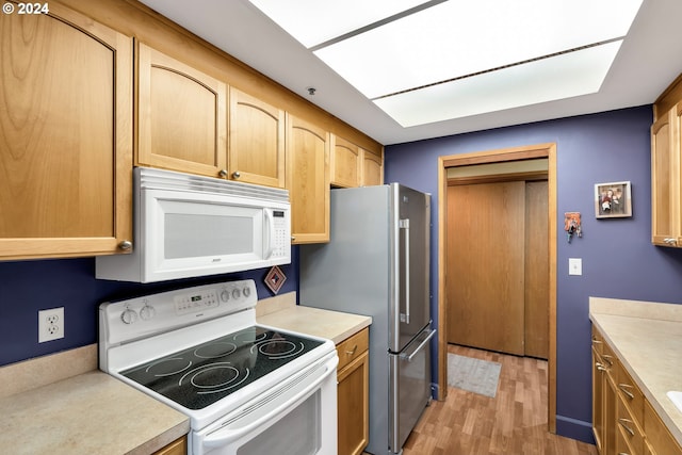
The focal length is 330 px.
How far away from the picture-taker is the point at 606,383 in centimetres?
176

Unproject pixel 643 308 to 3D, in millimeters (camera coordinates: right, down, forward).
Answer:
(1875, 503, 2039)

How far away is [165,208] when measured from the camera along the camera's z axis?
1.16 metres

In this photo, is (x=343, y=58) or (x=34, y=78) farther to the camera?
(x=343, y=58)

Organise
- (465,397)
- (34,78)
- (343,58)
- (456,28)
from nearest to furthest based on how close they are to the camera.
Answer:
(34,78) → (456,28) → (343,58) → (465,397)

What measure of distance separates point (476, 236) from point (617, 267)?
1685 millimetres

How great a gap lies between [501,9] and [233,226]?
1.34m

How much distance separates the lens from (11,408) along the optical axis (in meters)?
1.01

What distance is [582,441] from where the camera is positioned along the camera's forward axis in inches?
87.0

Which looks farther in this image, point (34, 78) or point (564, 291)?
point (564, 291)

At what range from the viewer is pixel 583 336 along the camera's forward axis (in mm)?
2225

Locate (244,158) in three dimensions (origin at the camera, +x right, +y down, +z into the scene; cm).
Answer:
(-46, -33, 155)

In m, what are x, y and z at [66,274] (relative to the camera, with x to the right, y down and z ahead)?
(-1.04, 0.18, 1.24)

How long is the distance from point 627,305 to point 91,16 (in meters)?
3.03

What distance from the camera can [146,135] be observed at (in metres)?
1.16

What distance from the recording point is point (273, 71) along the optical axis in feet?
5.38

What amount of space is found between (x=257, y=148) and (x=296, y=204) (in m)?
0.40

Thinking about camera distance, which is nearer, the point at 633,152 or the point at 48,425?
the point at 48,425

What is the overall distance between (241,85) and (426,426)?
2.50 meters

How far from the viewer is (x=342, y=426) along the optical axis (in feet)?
5.86

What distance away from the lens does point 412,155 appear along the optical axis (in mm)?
2879

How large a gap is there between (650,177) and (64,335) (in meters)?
3.14

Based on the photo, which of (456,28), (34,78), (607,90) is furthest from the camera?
(607,90)
